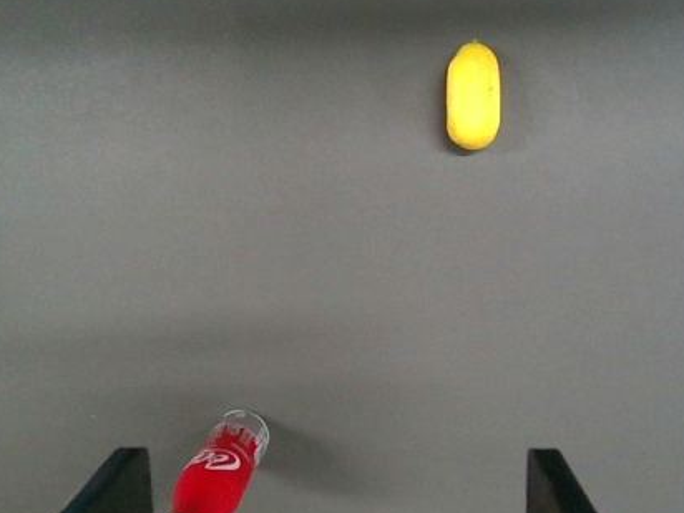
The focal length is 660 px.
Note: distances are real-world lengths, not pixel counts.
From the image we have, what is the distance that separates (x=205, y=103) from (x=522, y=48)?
274 mm

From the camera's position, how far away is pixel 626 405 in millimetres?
592

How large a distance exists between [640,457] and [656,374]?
0.08m

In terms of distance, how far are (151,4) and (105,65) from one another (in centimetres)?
6.6

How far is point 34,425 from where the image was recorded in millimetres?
640

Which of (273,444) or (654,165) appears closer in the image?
(654,165)

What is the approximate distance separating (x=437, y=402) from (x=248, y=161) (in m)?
0.28

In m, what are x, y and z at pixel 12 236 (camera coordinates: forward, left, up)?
(0.607, 0.294, 0.018)

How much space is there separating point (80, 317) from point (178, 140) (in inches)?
7.37

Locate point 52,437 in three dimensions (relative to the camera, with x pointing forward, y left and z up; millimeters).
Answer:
(640, 271, -169)

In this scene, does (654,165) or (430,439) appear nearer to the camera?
(654,165)

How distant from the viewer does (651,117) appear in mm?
543

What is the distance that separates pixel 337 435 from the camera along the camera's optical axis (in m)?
0.61

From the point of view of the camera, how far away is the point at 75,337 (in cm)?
61.9

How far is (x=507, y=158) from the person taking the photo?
1.829ft

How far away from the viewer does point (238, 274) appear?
1.955ft

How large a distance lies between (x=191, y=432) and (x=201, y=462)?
108 millimetres

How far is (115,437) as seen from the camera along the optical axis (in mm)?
636

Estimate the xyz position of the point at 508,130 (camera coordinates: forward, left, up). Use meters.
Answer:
(0.555, -0.143, 0.108)

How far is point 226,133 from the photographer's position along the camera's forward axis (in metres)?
0.57
